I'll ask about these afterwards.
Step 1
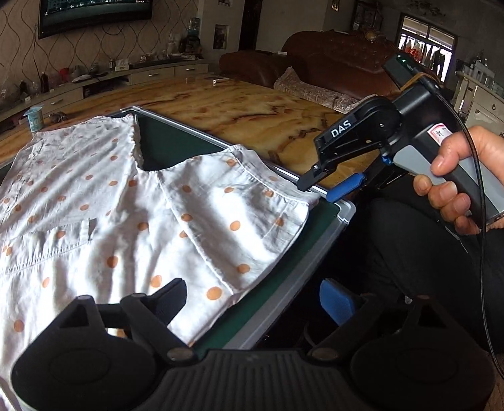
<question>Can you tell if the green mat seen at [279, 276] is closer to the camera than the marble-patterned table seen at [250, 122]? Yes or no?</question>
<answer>yes</answer>
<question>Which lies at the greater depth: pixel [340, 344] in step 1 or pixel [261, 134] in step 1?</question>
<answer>pixel [261, 134] in step 1</answer>
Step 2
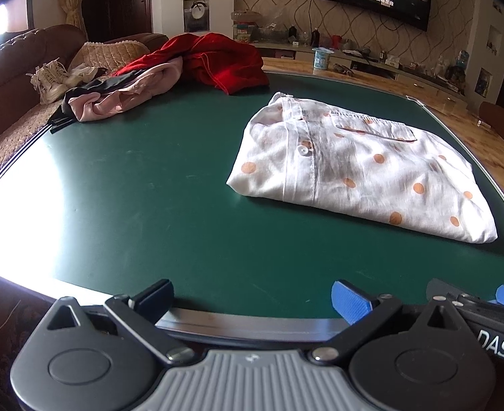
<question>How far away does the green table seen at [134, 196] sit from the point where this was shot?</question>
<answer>around 8.6 inches</answer>
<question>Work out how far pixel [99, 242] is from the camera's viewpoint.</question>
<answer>around 7.0 inches</answer>
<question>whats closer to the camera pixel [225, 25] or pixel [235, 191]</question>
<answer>pixel [235, 191]</answer>
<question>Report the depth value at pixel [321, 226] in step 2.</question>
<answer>around 7.9 inches</answer>
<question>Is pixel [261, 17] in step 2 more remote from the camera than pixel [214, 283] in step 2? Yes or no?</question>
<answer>yes</answer>
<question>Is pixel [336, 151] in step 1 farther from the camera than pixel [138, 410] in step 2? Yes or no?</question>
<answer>yes</answer>
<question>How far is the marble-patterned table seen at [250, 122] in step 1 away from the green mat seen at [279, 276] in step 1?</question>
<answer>around 17.3 inches</answer>
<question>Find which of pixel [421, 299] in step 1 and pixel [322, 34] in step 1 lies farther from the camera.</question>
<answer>pixel [322, 34] in step 1</answer>
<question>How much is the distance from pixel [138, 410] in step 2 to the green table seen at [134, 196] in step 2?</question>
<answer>around 8.3 inches</answer>
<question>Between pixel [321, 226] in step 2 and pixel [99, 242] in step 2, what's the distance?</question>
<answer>around 7.3 inches</answer>
